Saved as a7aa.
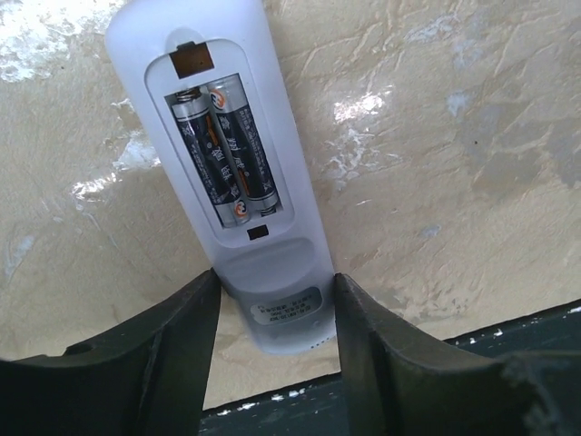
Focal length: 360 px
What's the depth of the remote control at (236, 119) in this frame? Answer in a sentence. The photo places the remote control at (236, 119) at a depth of 10 cm.
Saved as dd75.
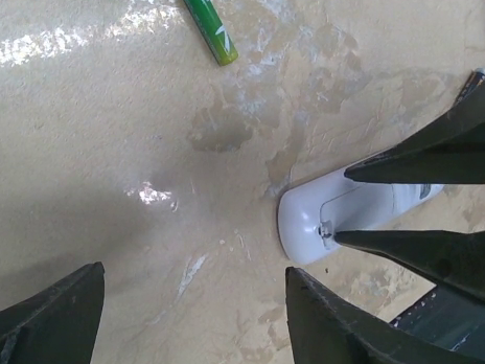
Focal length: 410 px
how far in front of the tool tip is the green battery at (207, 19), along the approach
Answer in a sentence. In the pointing direction, the distance still to close between the jaws and the green battery at (207, 19) is 11 cm.
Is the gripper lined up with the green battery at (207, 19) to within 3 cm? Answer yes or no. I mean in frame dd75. no
